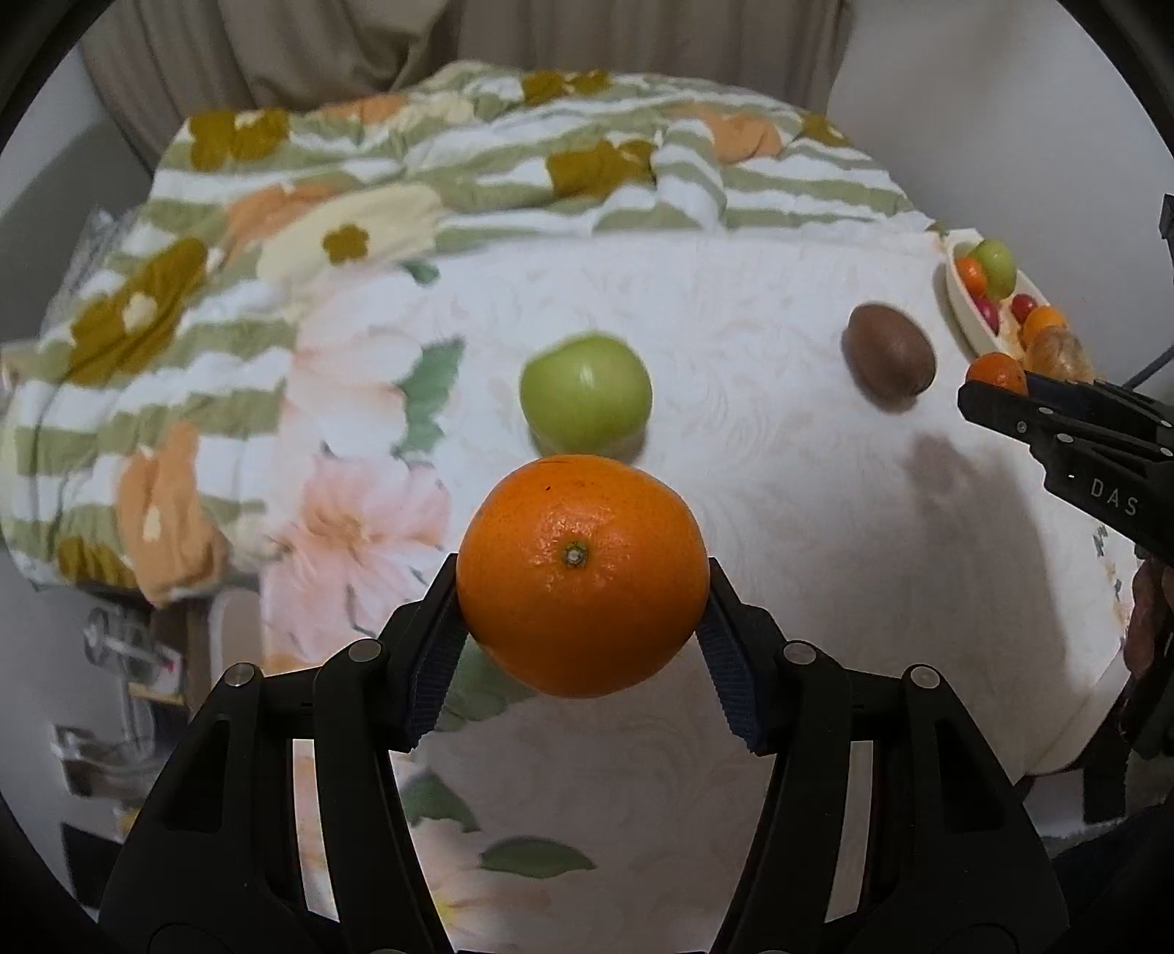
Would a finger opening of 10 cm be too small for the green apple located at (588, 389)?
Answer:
nope
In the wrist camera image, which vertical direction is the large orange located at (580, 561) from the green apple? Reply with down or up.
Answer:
down
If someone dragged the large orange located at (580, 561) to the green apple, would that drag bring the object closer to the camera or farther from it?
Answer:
farther
